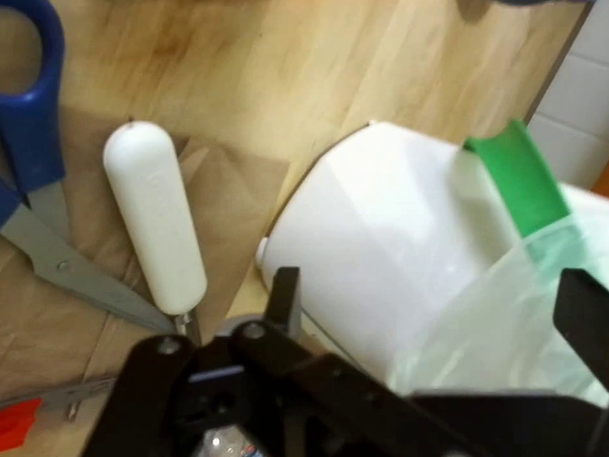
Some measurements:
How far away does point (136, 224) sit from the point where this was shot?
22.6cm
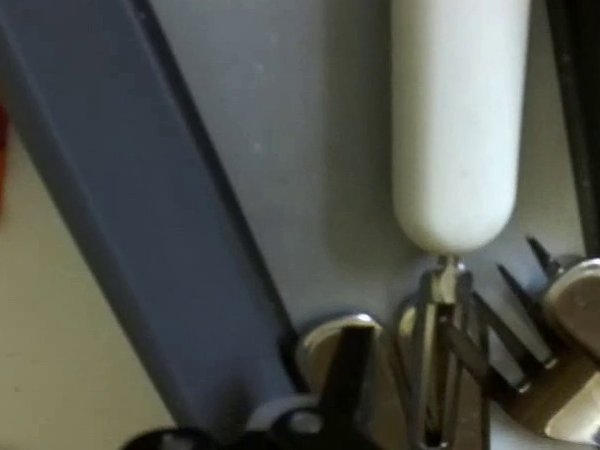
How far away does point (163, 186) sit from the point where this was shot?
15.4cm
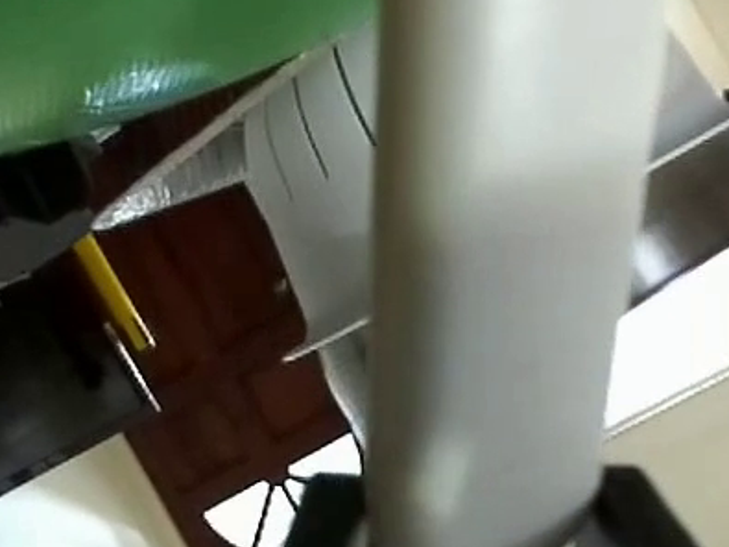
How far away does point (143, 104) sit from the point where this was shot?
39.1cm
